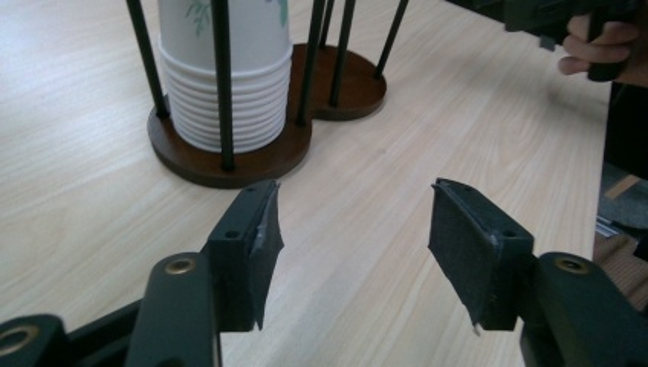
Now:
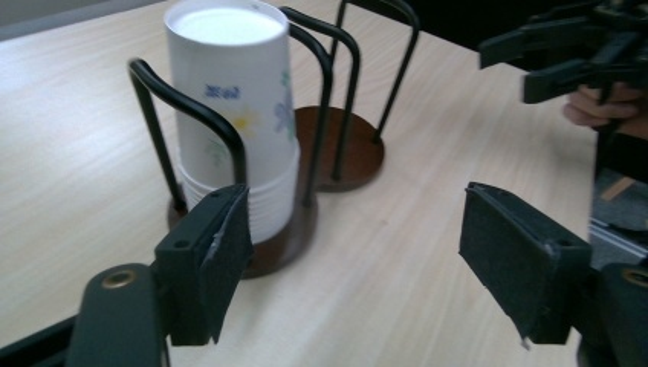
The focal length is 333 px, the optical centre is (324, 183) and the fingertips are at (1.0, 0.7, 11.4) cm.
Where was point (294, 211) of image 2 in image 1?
[285, 127]
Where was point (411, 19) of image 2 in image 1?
out of view
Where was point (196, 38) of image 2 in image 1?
out of view
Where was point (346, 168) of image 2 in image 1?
[343, 97]
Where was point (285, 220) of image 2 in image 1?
[275, 132]
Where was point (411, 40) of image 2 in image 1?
out of view
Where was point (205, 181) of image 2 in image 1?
[185, 58]
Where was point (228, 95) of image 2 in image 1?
out of view
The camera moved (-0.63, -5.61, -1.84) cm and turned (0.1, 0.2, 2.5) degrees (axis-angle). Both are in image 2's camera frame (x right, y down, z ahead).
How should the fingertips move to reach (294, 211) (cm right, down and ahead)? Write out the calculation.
In image 1: (285, 127)
Lens distortion: small
With the camera's turn undone = (285, 127) rotated by (-0.1, -0.2, -2.5) degrees = (281, 129)
Shift in y = 129 − 211 = -82 px
Pixels from centre = 129 − 183 = -54 px
Depth = (focal length × move down − pixels from centre × move ahead) ÷ shift = (333 × (-5.61) − (-54) × (-1.84)) ÷ (-82) = (-1868.13 − 99.36) ÷ (-82) = -1967.49 ÷ (-82) = 24.0 cm
Right of the camera = (x − centre x) × depth ÷ focal length = (294 − 324) × 24.0 ÷ 333 = -2.2 cm
Down from the camera = (y − centre y) × depth ÷ focal length = (211 − 183) × 24.0 ÷ 333 = 2.0 cm
From the fingertips = (right, down, depth) − fingertips = (-2.2, 2.0, 24.0) − (1.0, 0.7, 11.4) = (-3.2, 1.3, 12.6) cm
Would closing now pinch that exact spot? no
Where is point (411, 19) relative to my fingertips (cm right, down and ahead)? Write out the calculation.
In image 1: out of view, so can't triangulate
Estimated depth ≈ 23.7 cm
Right of the camera ≈ 6.3 cm
Down from the camera ≈ -11.8 cm
From the fingertips = (right, down, depth) − fingertips = (6.3, -11.8, 23.7) − (1.0, 0.7, 11.4) = (5.3, -12.5, 12.3) cm
Would closing now pinch that exact spot? no
